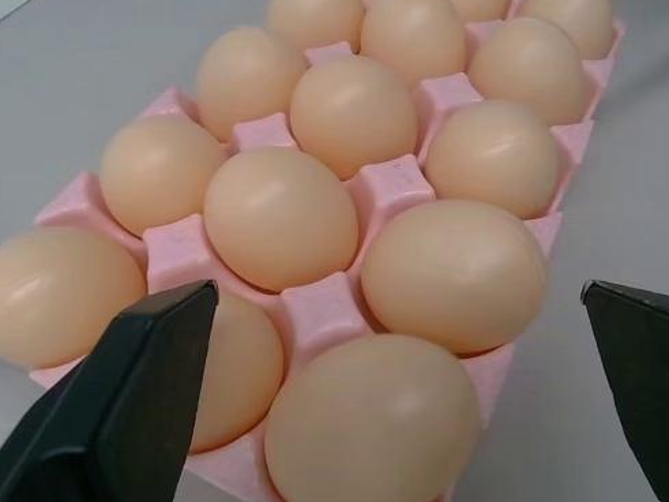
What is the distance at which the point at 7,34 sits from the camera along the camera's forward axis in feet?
0.896

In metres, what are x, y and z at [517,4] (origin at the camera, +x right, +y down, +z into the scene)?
(0.075, -0.101, 0.220)

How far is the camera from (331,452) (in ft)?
0.325

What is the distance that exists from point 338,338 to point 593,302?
5.7 cm

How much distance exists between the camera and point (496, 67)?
0.173m

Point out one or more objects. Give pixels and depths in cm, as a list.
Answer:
- tan egg (376, 423): 9.8 cm
- pink egg carton (387, 187): 15.0 cm

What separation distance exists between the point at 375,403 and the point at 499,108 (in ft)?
0.305

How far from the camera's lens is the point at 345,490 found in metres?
0.098

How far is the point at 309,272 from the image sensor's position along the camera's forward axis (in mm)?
137

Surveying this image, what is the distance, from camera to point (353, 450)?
0.098 metres

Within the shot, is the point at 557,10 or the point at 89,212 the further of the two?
the point at 557,10

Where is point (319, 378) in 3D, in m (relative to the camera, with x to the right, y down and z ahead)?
(-0.003, 0.026, 0.109)

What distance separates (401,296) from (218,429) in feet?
0.162

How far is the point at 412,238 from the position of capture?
0.407ft

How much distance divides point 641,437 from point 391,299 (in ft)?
0.192

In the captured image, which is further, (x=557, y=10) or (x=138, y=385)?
(x=557, y=10)

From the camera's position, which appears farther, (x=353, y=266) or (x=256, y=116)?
(x=256, y=116)

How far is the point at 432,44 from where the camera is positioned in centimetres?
18.5
